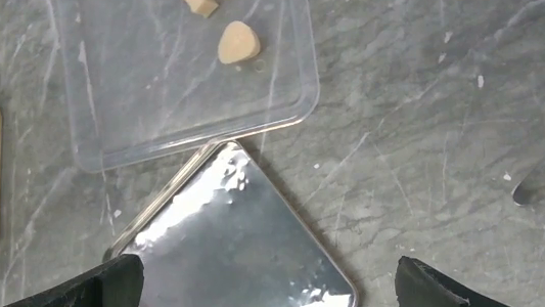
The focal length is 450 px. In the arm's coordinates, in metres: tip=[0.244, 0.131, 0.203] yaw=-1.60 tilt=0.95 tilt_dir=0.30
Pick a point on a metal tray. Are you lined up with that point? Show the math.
Metal tray: pixel (251, 298)
Where the gripper would land if lowered vertically: (387, 240)
Error right in the image ≈ -0.111 m
Error up in the image ≈ -0.051 m
Image right, in the arm's axes = (cos(yaw), sin(yaw)) = (cos(-1.60), sin(-1.60)) = (-0.029, -1.000)
Image up, in the arm's axes = (-sin(yaw), cos(yaw)) = (1.000, -0.029)
Move = error right × image right + error up × image up = -0.111 × (-0.029, -1.000) + (-0.051) × (1.000, -0.029) = (-0.048, 0.112) m
Goal = tip + move = (0.244, 0.131) + (-0.048, 0.112) = (0.196, 0.243) m
Length of the move = √((-0.048)² + 0.112²) = 0.122 m
Lined up (within 0.02 m)? 0.122 ≥ 0.02, so no
